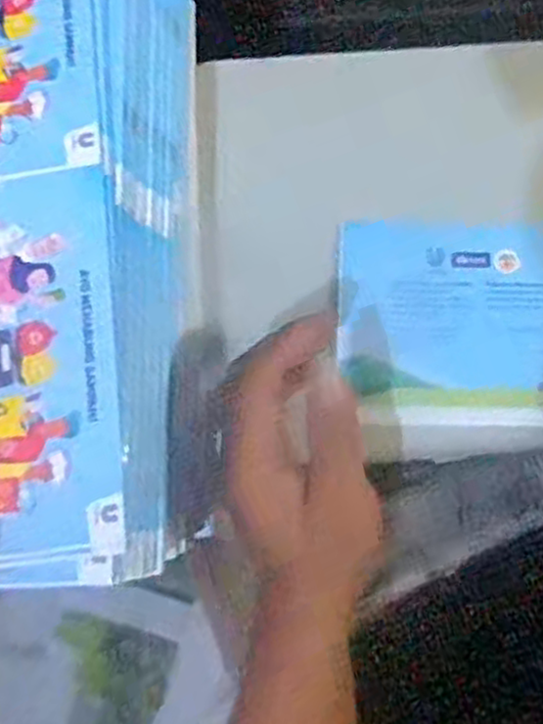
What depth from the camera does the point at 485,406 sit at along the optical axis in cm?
41.3

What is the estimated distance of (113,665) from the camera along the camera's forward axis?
1.127 m

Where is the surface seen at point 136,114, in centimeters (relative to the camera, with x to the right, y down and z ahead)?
(-6.4, -11.8, 34.3)

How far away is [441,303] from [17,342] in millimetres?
219

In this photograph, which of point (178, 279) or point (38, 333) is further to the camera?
point (178, 279)

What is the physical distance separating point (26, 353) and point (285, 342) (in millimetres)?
108

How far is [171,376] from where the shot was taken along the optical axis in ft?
1.254

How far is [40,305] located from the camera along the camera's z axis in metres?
0.324

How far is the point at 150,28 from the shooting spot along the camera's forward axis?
0.353 metres

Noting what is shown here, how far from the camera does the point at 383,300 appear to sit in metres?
0.413

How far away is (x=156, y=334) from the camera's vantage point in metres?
0.365

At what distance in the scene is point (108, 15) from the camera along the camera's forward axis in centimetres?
32.6

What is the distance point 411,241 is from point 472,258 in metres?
0.037

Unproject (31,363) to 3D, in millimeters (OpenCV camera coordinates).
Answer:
(-96, -3, 325)

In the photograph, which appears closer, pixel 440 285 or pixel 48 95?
pixel 48 95

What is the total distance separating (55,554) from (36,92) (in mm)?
193

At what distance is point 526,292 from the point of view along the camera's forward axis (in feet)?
1.322

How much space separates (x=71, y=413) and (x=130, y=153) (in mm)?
116

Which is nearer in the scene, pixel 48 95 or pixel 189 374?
pixel 48 95

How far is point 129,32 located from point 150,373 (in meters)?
0.162

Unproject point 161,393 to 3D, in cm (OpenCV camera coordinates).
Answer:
(-5.0, 1.2, 36.9)
